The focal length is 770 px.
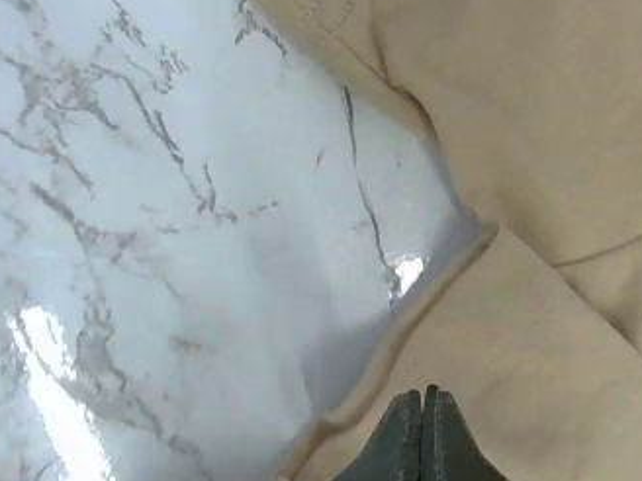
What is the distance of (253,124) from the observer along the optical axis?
0.185m

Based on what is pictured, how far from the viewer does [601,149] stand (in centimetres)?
19.6

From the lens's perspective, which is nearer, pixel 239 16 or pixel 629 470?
pixel 239 16

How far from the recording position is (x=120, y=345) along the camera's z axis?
18.6cm

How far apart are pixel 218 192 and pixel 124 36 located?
3.9 centimetres

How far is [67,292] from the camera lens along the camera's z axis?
0.602 ft

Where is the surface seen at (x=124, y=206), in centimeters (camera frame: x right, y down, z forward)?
(-4.4, -0.7, 18.3)

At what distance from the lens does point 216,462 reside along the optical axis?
0.192 m

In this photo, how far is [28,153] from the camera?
0.179m

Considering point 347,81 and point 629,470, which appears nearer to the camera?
point 347,81

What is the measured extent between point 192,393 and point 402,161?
76mm

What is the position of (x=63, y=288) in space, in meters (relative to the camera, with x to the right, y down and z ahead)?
(-0.058, 0.011, 0.183)

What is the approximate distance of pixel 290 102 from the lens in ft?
0.608

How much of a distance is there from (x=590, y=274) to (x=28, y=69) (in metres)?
0.144

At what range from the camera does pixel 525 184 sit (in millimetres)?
195

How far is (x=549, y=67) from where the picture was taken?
192 mm

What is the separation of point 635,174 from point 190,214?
4.53 inches

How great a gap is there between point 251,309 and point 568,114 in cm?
9.4

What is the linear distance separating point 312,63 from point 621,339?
0.110 m

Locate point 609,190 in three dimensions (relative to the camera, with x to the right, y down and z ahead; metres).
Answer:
(0.077, -0.014, 0.198)
